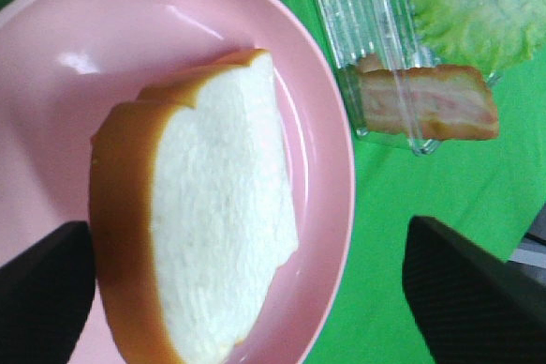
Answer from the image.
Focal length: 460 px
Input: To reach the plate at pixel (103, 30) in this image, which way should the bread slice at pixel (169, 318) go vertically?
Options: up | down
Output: up
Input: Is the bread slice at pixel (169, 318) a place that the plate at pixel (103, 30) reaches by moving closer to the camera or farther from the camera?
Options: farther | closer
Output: closer
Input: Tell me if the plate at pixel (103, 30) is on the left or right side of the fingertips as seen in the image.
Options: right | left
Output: left
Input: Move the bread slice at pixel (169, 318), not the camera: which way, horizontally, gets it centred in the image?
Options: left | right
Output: right
